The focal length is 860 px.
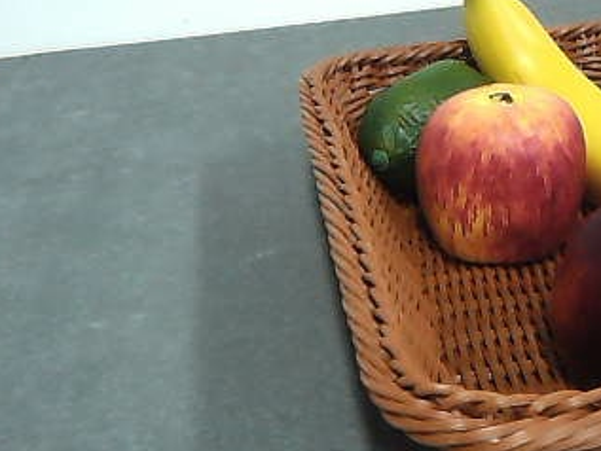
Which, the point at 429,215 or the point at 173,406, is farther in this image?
the point at 429,215

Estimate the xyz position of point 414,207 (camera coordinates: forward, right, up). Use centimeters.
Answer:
(40.4, 5.4, 0.9)

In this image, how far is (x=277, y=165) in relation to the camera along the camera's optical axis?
489 mm

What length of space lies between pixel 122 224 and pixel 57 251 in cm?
3.5

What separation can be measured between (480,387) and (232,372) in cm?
9.7

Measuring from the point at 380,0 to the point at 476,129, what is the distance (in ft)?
1.37

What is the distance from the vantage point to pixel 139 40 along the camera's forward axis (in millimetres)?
712

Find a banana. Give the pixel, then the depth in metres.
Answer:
[594,120], 0.370 metres

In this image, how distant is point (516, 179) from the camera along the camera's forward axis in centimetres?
32.4

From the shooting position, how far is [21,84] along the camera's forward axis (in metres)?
0.65

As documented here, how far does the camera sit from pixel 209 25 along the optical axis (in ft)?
2.34

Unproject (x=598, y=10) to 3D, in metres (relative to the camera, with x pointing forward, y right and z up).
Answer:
(0.678, 0.235, 0.170)

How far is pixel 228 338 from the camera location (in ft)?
1.16

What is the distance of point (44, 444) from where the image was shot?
30.9cm

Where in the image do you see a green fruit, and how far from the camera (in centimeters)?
(412,120), 38.7 centimeters

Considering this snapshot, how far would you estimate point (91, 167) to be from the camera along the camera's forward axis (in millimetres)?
511

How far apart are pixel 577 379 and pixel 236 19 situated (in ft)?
1.64

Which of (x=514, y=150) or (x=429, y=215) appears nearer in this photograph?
(x=514, y=150)

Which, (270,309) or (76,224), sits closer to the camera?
(270,309)

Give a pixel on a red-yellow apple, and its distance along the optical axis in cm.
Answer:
[501, 171], 32.4 cm
